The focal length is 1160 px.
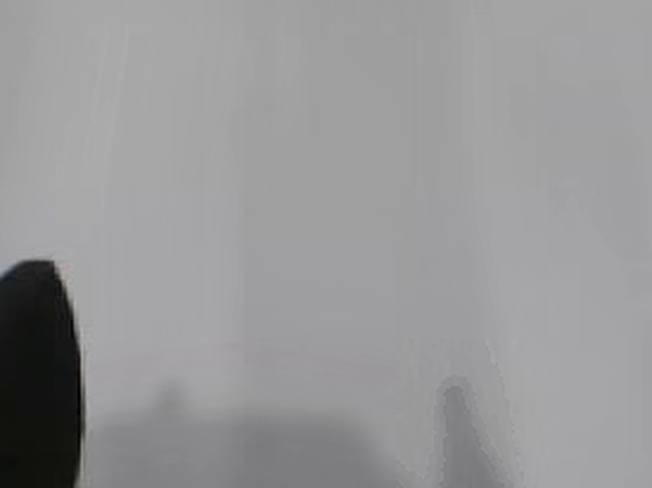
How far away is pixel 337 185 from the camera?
0.960ft

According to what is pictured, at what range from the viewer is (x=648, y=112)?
0.301m

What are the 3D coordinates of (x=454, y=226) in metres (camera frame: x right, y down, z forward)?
(0.032, -0.004, 0.287)

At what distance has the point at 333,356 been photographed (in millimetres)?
272

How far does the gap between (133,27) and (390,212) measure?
0.090 m

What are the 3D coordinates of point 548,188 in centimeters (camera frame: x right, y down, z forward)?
(5.6, -1.4, 29.1)

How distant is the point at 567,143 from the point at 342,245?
0.065 m

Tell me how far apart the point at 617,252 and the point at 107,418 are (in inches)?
4.91

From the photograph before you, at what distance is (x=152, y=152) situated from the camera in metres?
0.298

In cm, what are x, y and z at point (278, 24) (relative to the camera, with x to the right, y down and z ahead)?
(-1.3, -6.0, 31.7)

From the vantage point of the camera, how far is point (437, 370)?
26.9cm

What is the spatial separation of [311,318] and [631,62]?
0.114 metres

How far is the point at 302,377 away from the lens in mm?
270

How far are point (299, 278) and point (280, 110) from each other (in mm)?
49

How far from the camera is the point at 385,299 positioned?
0.278m

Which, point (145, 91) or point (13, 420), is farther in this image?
point (145, 91)

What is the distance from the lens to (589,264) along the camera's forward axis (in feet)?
0.922

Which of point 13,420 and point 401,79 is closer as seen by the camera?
point 13,420

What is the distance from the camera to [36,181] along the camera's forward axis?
0.967 ft

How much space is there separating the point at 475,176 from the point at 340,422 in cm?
7.2

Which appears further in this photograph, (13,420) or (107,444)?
(107,444)
